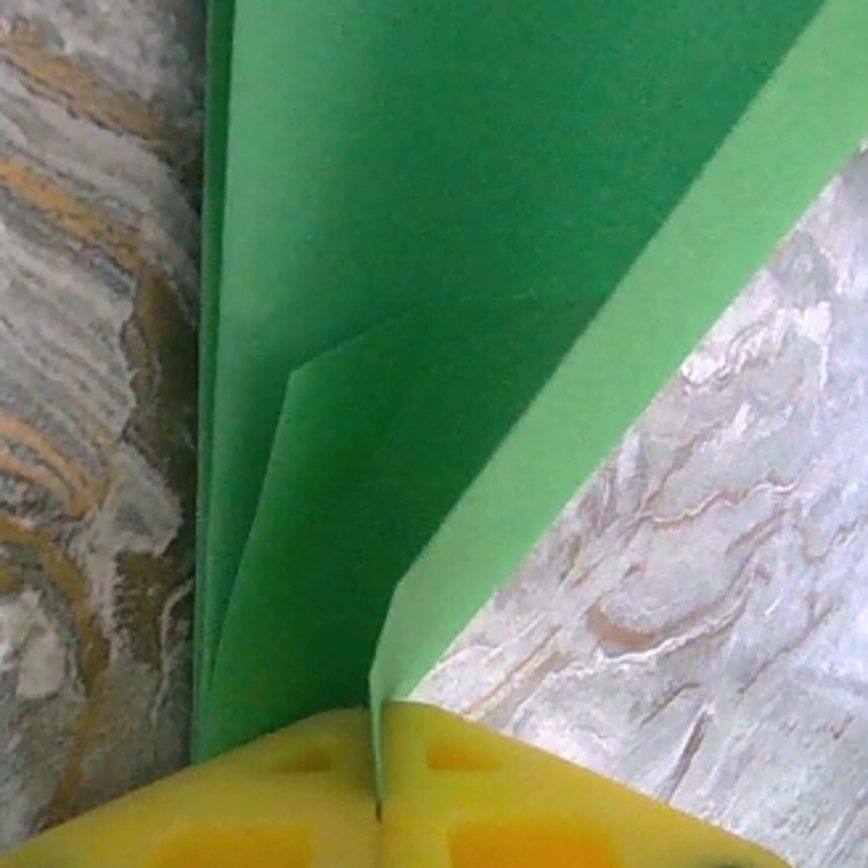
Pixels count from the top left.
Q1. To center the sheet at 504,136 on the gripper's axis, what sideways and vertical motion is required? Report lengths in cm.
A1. Move 1.0 cm right and 5.3 cm up.

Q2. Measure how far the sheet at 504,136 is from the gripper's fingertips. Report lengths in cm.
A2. 5.6 cm from the fingertips.

